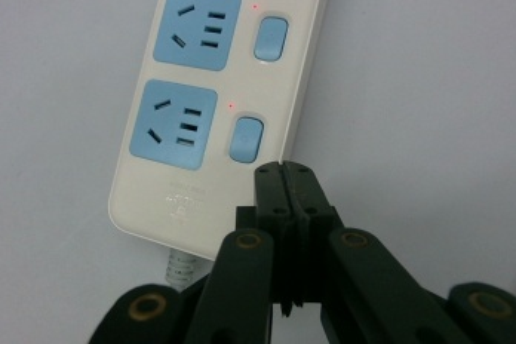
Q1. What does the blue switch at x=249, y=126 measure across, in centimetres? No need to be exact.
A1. 1 centimetre

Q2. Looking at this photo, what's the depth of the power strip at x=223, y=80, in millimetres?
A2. 132 millimetres

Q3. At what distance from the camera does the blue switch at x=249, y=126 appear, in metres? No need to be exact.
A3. 0.13 metres

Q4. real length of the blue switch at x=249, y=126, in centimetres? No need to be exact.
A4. 2 centimetres

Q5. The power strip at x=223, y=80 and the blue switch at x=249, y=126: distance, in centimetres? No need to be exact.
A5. 2 centimetres

